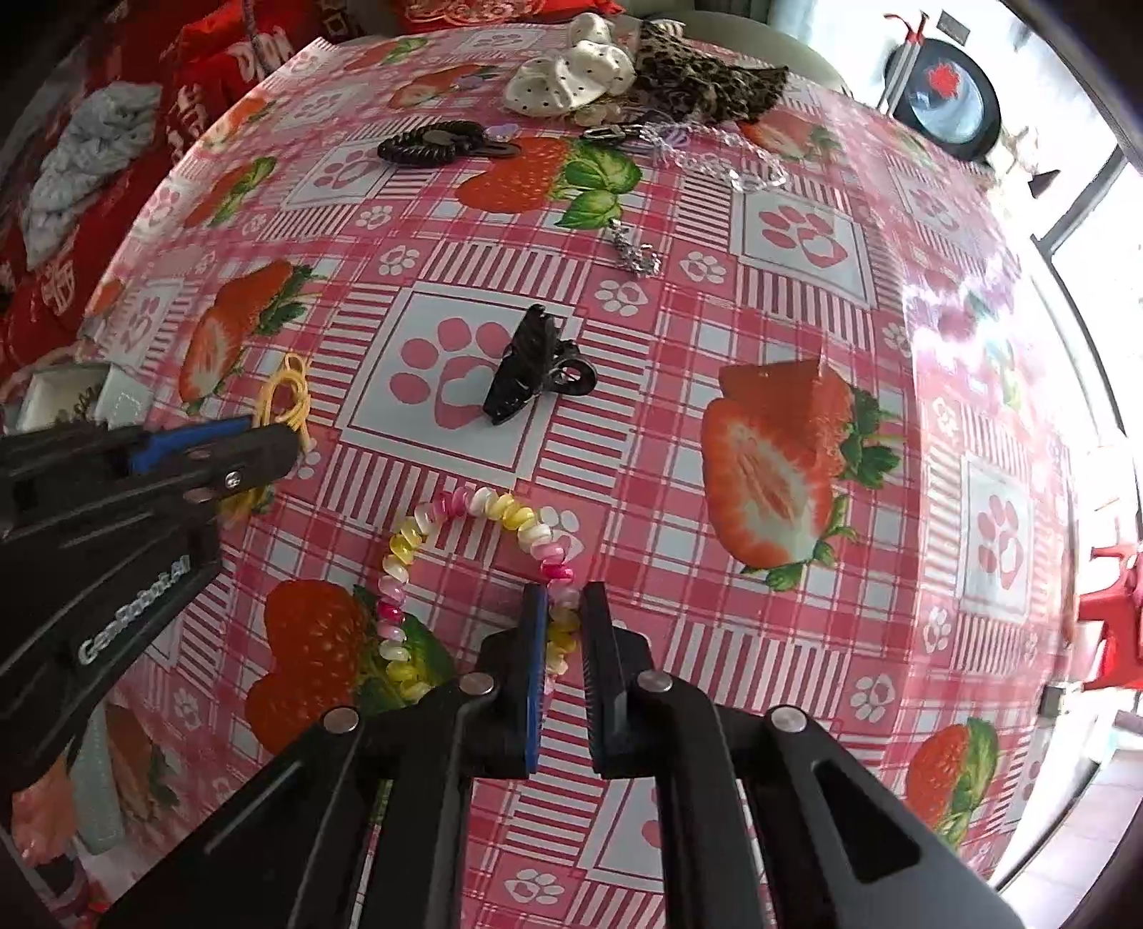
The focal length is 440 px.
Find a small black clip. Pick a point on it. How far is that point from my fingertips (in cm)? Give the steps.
Where the fingertips would meet: at (563, 609), depth ≈ 12.9 cm
Small black clip: at (537, 362), depth ≈ 12.2 cm
Forward = object depth − fingertip depth = 12.2 − 12.9 = -0.7 cm
Right of the fingertips ≈ -0.7 cm
Down from the fingertips ≈ -7.2 cm
Distance = √(forward² + right² + down²) = √((-0.7)² + (-0.7)² + (-7.2)²) = 7.3 cm
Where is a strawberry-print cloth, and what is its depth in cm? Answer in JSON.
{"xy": [879, 262], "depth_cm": 15.9}
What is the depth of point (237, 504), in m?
0.14
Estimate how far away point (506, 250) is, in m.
0.16
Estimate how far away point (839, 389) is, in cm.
14.2
